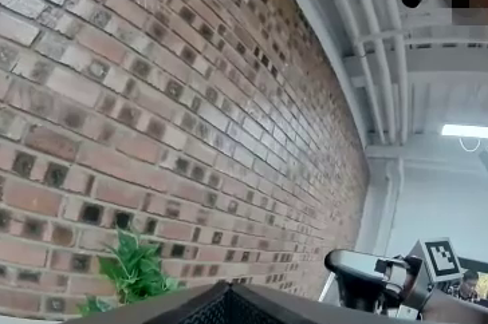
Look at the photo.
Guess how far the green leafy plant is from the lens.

Its depth is about 365mm.

